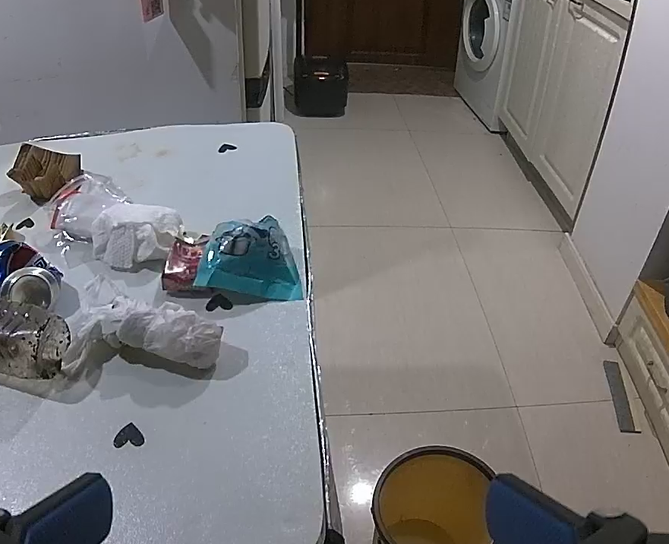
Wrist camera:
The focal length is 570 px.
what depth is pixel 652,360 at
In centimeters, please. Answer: 137.1 centimeters
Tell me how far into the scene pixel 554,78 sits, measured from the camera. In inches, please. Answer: 77.3 inches
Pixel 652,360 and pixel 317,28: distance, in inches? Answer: 98.1 inches
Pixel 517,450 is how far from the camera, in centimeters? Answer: 130.6 centimeters
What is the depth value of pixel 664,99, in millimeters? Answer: 1281 millimeters
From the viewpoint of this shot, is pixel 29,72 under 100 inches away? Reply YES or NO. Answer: YES
